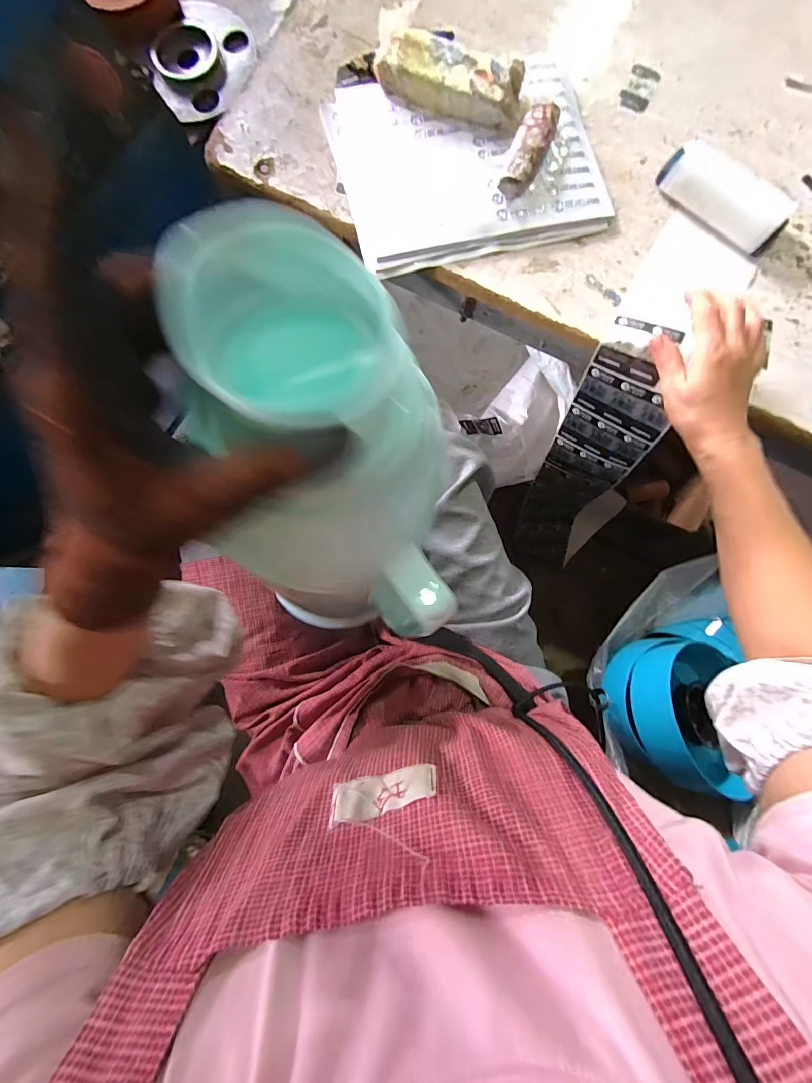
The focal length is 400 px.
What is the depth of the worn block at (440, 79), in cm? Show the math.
Endpoints: (374, 58), (524, 106)
Actual size ≈ 16.1 cm
Size in the image = √((524 − 374)² + (106 − 58)²) = 157 px
Distance from the camera = focal length × actual size ÷ size in the image = 400 × 16.1 ÷ 157 = 41.0 cm
